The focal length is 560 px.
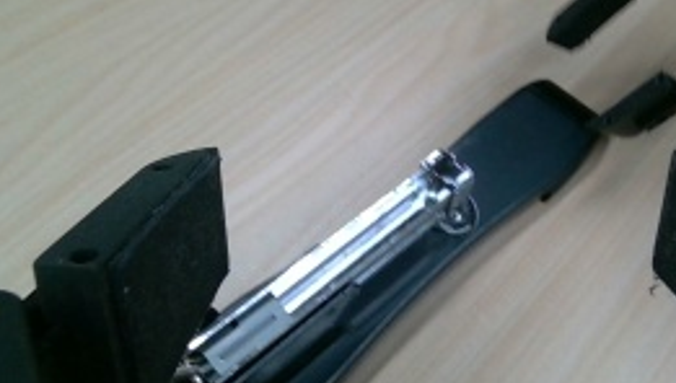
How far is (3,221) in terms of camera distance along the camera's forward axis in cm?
26.1

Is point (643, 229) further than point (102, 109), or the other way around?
point (102, 109)

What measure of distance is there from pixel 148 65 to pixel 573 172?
0.740 feet

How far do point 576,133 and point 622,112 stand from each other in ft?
0.09

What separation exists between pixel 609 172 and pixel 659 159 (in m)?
0.03

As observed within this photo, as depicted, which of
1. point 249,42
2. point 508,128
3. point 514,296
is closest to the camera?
point 514,296

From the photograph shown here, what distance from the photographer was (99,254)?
0.07 m

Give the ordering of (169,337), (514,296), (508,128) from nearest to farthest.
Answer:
(169,337)
(514,296)
(508,128)

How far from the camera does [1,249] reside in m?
0.25

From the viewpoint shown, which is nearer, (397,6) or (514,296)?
(514,296)

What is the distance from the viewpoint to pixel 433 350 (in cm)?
22.3

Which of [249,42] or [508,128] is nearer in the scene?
[508,128]

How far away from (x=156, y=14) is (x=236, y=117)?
9.3cm

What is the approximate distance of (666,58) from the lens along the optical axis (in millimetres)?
307

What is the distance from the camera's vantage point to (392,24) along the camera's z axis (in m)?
0.32

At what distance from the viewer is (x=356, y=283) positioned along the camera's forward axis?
0.20 metres

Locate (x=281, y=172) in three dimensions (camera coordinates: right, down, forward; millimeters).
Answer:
(-26, -9, 271)

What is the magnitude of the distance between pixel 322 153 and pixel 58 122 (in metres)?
0.13

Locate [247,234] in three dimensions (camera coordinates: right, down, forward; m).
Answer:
(-0.039, 0.019, 0.254)

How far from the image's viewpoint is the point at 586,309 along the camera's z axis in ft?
0.75

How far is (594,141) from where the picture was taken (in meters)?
0.26

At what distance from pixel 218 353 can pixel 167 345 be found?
0.10 metres

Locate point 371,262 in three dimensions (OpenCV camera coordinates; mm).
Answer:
(12, 25, 201)
